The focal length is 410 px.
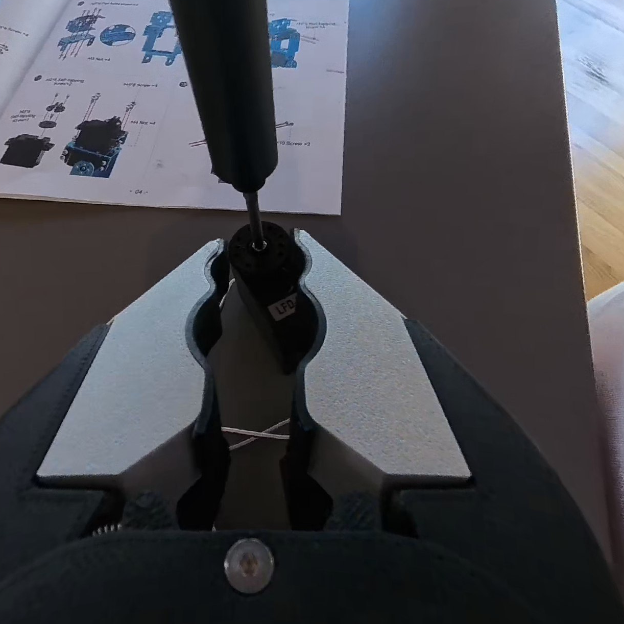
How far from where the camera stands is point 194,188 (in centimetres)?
20.4

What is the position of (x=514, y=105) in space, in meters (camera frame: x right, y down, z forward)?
(0.109, -0.115, 0.232)

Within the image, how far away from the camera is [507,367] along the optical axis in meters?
0.173

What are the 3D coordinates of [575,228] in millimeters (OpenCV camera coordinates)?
(117, -40, 200)

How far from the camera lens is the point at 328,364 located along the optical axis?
0.281 ft

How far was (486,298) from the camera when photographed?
18.4 centimetres

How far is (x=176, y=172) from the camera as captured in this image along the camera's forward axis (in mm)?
208

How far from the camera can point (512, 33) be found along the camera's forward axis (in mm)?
258

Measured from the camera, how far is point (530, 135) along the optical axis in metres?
0.223

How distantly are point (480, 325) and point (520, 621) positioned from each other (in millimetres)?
138

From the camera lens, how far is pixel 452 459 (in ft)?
0.234

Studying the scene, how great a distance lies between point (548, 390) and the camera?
169mm

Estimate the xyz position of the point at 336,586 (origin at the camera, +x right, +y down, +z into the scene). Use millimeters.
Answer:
(2, 32, 52)
